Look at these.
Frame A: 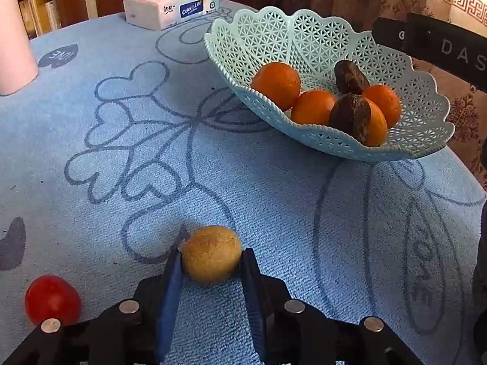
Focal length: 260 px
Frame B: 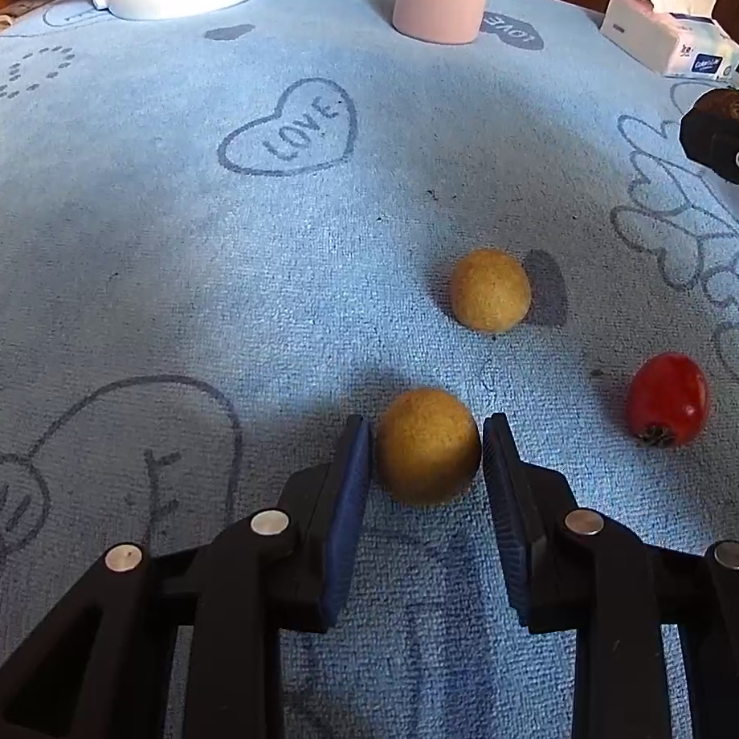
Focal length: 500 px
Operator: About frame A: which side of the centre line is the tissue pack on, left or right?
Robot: left
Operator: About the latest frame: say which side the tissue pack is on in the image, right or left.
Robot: right
